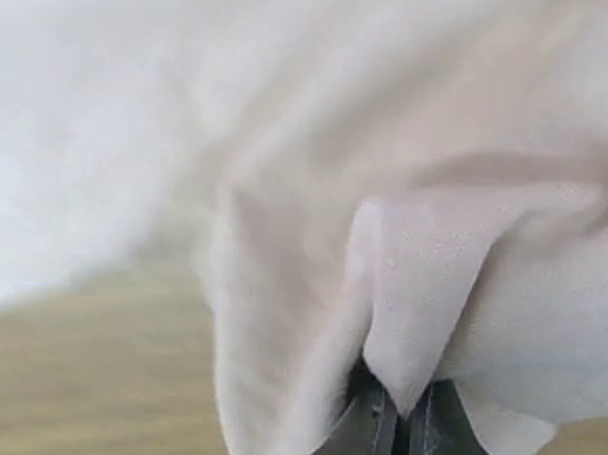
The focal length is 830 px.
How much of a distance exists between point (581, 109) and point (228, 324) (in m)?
0.09

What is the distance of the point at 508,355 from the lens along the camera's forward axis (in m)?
0.17

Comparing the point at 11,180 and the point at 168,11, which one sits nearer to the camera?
the point at 168,11

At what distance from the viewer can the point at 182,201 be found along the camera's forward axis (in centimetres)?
19.4

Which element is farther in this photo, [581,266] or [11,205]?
[11,205]

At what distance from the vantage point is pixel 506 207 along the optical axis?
165mm

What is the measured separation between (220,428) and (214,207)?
2.41 inches

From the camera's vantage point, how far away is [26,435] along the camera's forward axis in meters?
0.23

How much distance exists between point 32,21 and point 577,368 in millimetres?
137

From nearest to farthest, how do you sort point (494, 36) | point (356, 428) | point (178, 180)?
1. point (356, 428)
2. point (494, 36)
3. point (178, 180)

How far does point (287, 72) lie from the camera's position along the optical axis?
0.582 ft

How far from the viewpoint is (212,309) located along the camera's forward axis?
0.20 metres

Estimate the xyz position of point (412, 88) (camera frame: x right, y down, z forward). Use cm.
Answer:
(2.3, -2.9, 17.2)

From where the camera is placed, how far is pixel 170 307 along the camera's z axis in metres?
0.21

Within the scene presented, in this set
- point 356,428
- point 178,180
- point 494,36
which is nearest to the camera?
point 356,428

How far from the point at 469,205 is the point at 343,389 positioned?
0.147 ft

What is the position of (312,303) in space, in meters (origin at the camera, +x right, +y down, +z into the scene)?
(0.002, 0.017, 0.188)

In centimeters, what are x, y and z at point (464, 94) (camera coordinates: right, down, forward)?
(3.3, -2.7, 16.9)

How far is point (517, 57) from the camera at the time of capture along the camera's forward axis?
165mm

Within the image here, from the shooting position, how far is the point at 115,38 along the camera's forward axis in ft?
0.60

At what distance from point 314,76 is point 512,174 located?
4.6 cm

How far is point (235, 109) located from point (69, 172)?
0.04m

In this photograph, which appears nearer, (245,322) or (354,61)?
(354,61)
